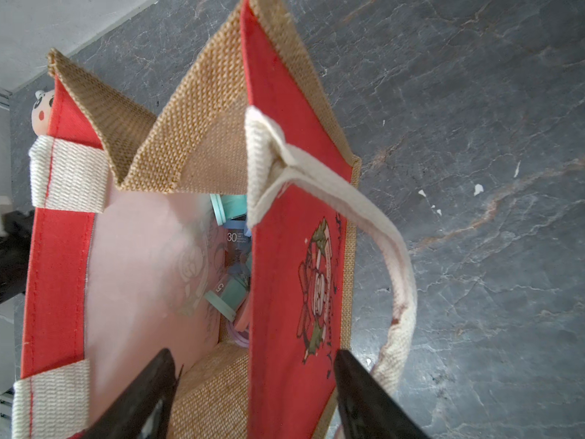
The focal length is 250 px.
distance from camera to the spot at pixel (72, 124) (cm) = 12.5
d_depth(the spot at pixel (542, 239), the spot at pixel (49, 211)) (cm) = 13.9
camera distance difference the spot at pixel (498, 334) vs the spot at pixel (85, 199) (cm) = 13.4
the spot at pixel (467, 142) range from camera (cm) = 28.3
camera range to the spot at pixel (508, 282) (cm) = 27.0
